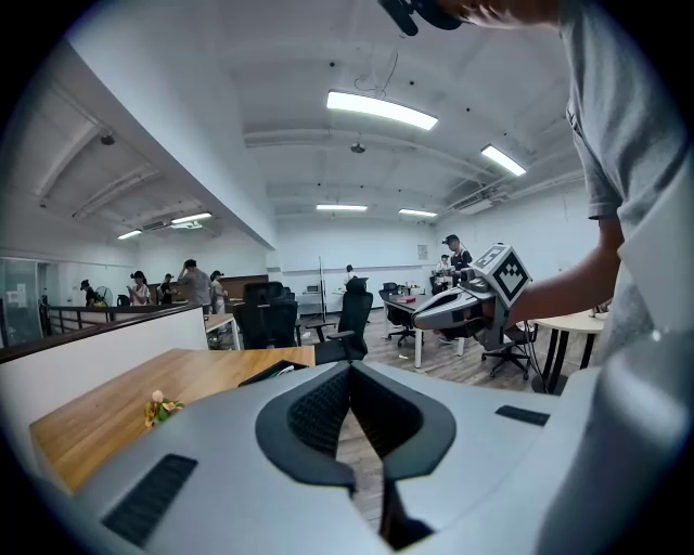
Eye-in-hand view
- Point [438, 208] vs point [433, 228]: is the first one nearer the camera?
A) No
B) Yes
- B
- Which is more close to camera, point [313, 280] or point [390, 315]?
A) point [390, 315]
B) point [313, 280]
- A
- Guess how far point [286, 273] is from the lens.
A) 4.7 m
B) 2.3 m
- A
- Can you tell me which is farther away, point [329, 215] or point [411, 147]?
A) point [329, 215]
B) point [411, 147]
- A
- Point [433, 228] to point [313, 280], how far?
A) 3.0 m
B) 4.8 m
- B
